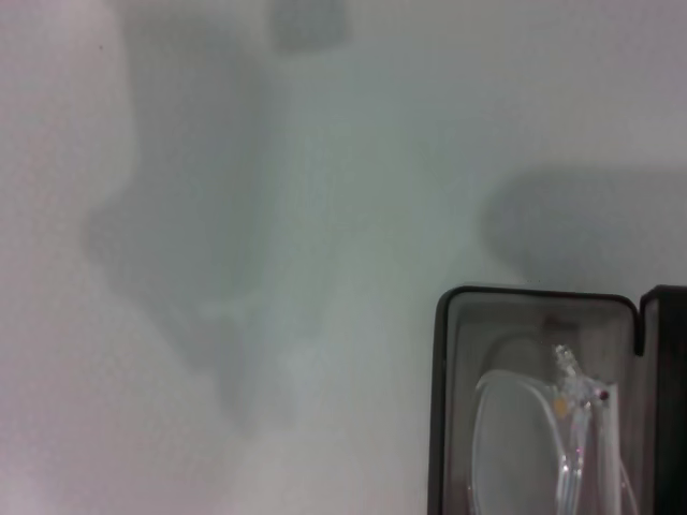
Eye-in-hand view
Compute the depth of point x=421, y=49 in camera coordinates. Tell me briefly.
Point x=421, y=49 appears at a camera distance of 9.8 inches.
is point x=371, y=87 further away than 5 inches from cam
Yes
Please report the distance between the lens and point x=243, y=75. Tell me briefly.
Along the camera's viewing axis, point x=243, y=75 is 9.5 inches out.
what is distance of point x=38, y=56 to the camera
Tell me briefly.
The camera sees point x=38, y=56 at a depth of 9.2 inches.
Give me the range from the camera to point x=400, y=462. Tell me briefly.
From the viewpoint of this photo, point x=400, y=462 is 9.4 inches away.
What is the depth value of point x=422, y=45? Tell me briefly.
Point x=422, y=45 has a depth from the camera of 9.8 inches.
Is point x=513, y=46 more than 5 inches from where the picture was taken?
Yes
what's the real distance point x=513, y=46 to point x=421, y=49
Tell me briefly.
The actual distance between point x=513, y=46 and point x=421, y=49 is close to 1.4 inches.
